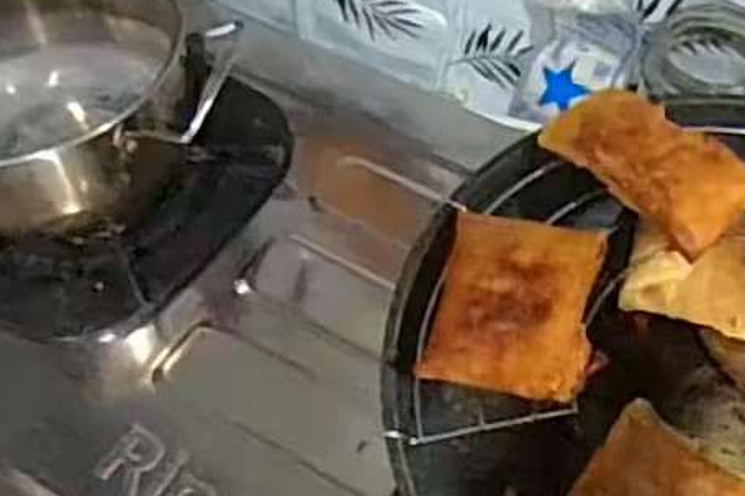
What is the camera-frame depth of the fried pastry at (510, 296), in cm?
42.1
